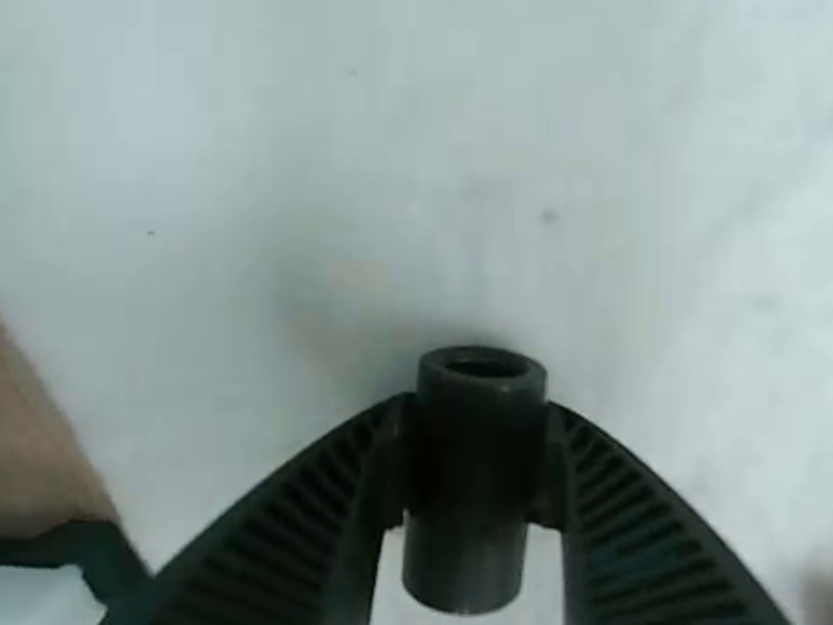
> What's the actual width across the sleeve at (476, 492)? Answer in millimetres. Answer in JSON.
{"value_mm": 19}
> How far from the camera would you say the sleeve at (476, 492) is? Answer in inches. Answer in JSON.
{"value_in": 4.5}
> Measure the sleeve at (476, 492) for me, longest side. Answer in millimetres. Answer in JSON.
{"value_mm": 39}
